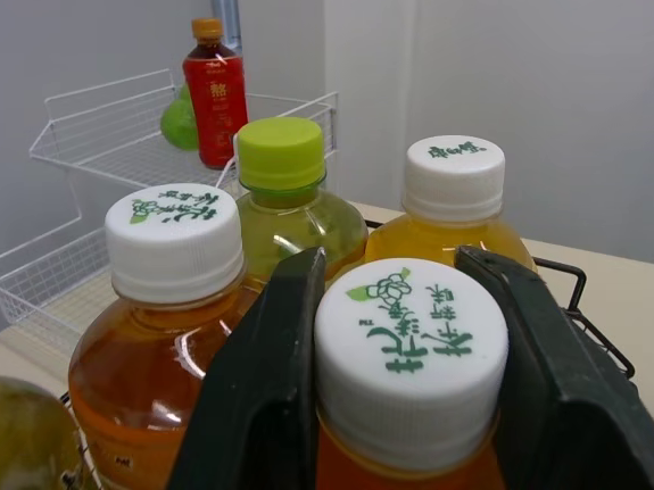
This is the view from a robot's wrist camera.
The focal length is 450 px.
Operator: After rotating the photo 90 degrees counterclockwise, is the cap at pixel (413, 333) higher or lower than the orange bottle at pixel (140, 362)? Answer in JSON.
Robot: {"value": "higher"}
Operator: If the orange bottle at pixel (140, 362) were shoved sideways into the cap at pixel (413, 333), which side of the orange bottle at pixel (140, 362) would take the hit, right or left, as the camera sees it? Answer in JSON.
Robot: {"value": "right"}
